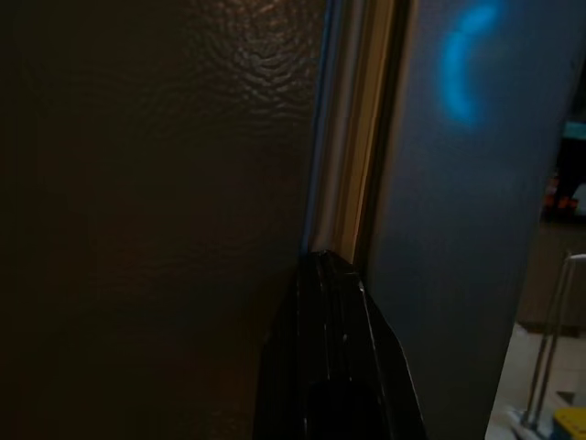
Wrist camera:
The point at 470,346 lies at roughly 101 mm from the camera.
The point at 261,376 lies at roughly 73 mm from the camera.
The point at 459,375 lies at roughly 102 mm from the camera.
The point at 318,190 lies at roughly 91 mm from the camera.
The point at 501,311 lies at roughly 97 mm from the camera.
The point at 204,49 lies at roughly 84 mm from the camera.
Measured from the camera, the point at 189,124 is 88 mm away.
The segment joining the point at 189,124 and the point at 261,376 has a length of 59 mm.
